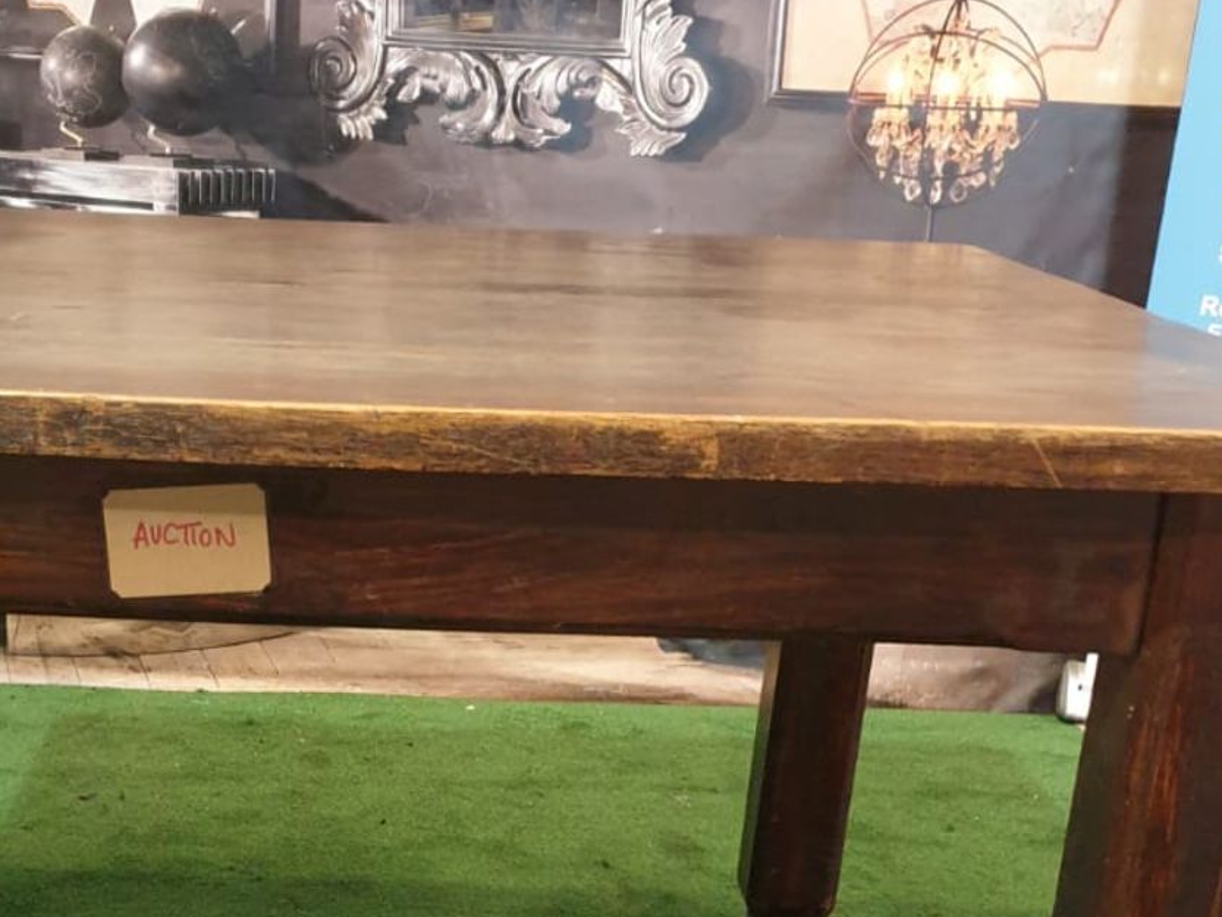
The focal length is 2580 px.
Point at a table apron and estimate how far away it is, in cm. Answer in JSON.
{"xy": [401, 545], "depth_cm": 159.6}
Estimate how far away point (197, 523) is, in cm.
158.4
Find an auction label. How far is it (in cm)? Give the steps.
Position in the image: (187, 542)
Edge pixels: (107, 547), (266, 536)
Apparent span = √((266 - 107)² + (547 - 536)²) = 159 px
Real span ≈ 9.7 cm
Depth = focal length · real span / apparent span = 2580 · 9.7 / 159 = 157.4 cm
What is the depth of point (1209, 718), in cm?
159.9
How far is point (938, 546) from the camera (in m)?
1.585
